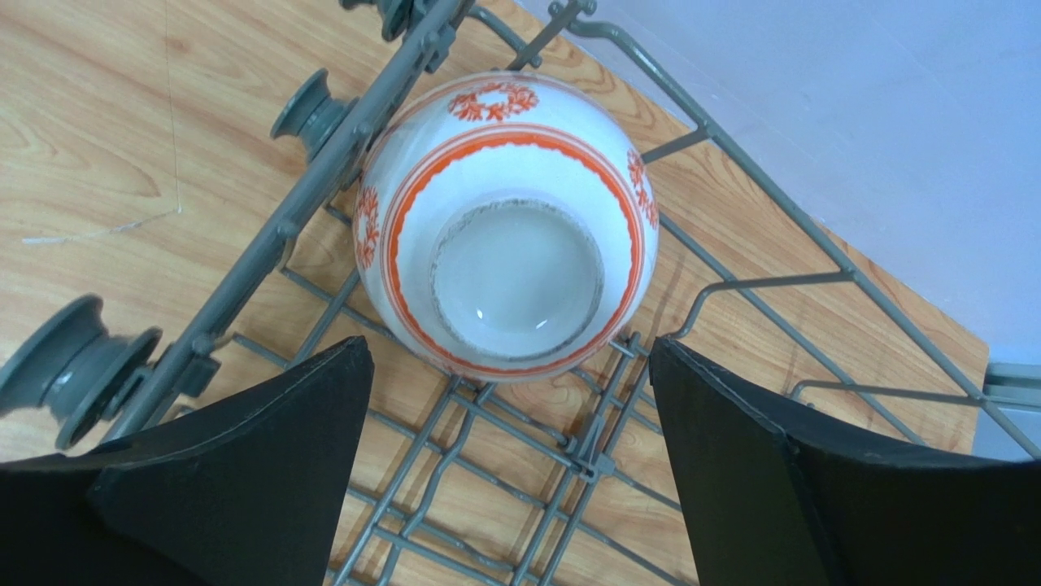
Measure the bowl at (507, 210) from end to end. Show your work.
True size: about 10.0 cm
Opposite edges: (505, 72), (505, 381)
Size in pixels = 381 - 72 = 309 px
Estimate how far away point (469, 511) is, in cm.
22.4
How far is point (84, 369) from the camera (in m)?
0.106
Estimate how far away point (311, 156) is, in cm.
17.4
